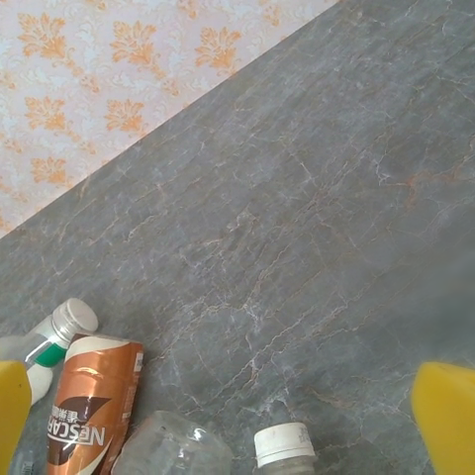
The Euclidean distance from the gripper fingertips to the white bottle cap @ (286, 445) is 0.13 m.
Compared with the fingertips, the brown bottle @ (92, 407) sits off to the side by 0.09 m to the left.
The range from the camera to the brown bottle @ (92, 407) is 0.27 m.
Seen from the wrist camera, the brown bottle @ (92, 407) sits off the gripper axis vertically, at 0.16 m down.
